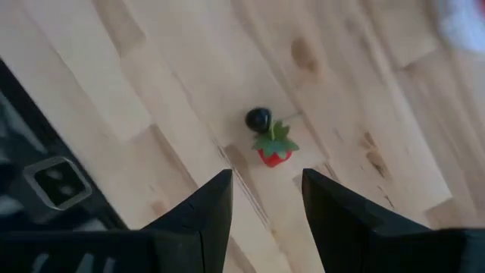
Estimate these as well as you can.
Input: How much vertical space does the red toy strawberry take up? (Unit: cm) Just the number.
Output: 2.3
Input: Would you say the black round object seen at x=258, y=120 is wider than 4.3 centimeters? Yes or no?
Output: no
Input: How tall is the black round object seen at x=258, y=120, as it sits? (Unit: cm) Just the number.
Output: 1.6
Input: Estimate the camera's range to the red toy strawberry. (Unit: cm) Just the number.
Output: 22.6
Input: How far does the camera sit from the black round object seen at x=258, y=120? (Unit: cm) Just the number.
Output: 22.8
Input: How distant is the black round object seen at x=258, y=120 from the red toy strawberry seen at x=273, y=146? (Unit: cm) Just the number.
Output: 2.8
